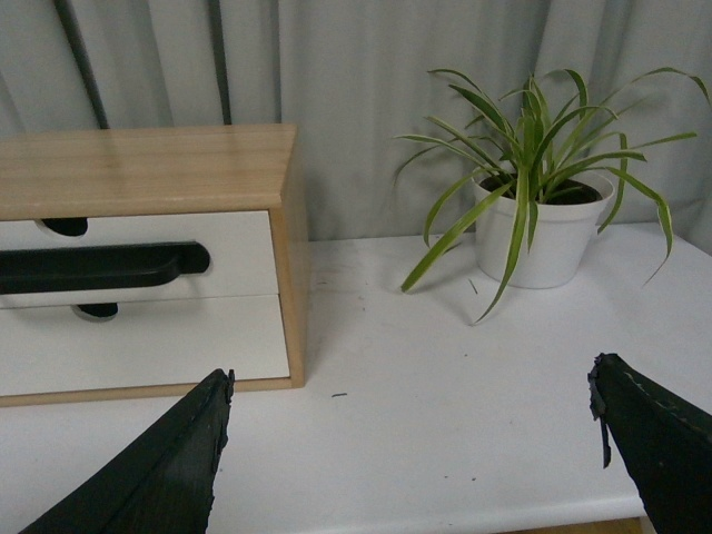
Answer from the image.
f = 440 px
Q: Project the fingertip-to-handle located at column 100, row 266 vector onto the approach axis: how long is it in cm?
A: 22.5
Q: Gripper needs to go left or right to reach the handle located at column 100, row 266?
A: left
